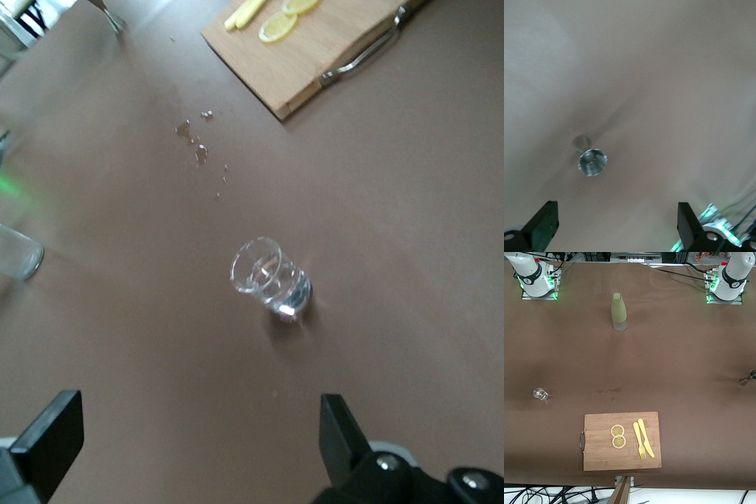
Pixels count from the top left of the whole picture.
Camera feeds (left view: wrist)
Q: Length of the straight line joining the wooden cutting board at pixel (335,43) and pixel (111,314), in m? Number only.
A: 0.420
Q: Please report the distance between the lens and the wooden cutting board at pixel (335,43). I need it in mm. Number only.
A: 473
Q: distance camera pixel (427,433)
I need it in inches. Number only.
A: 10.4
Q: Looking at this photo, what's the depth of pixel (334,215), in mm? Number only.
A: 384
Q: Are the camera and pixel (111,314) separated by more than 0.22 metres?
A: Yes.
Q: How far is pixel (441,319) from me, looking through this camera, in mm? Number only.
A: 291
